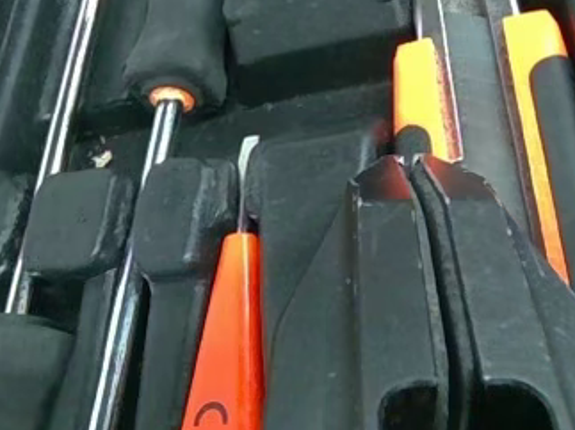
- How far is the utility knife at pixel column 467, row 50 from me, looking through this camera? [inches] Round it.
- 4 inches
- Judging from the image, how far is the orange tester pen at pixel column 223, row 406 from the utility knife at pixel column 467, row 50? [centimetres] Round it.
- 7 centimetres
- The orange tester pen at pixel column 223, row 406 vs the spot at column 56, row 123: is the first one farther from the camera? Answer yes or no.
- No
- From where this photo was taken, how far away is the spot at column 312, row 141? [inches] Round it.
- 4 inches
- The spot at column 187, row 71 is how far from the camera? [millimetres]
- 134 millimetres
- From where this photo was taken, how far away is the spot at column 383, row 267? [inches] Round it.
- 3 inches
